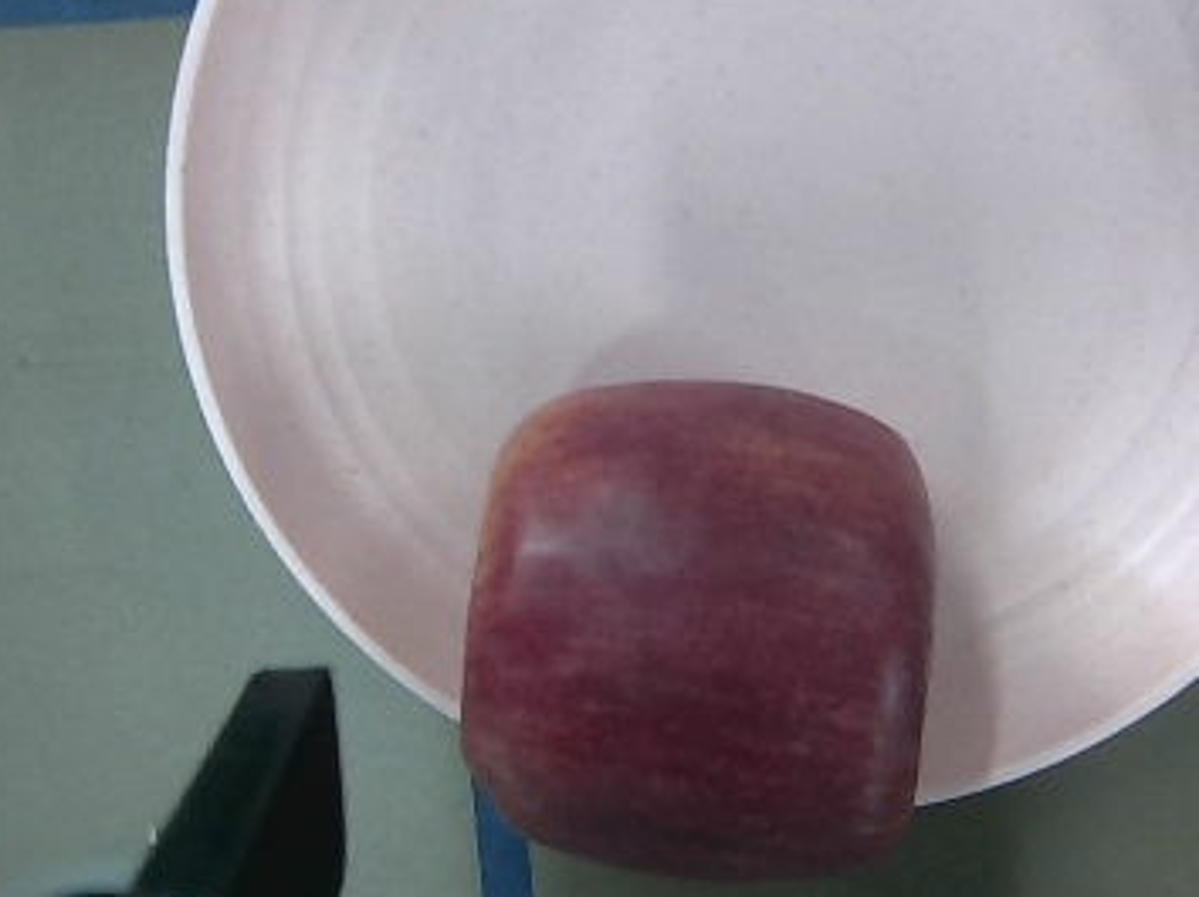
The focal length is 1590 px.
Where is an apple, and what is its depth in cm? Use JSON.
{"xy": [706, 553], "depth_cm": 20.2}
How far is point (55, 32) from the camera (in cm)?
25.6
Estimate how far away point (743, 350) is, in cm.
26.4
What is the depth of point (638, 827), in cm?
21.5
